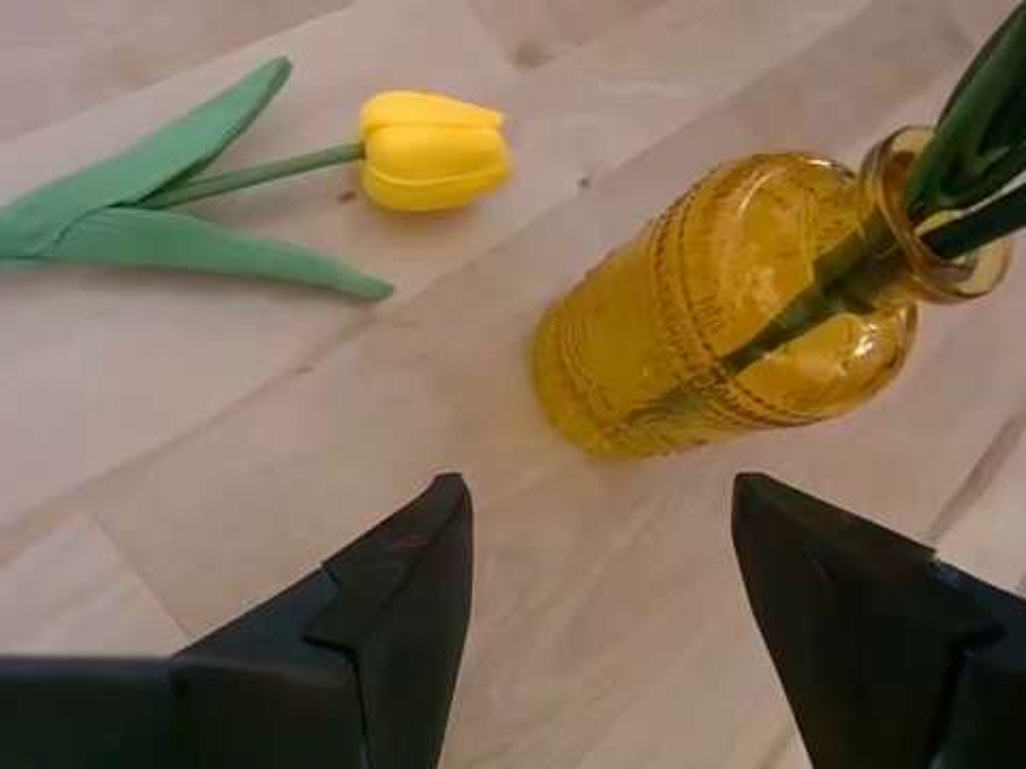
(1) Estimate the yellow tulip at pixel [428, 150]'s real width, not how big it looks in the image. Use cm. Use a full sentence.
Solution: The real width of the yellow tulip at pixel [428, 150] is roughly 4.3cm.
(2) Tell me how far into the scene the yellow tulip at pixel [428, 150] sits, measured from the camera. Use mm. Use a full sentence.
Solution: Relative to the camera, the yellow tulip at pixel [428, 150] sits at a depth of 196mm.
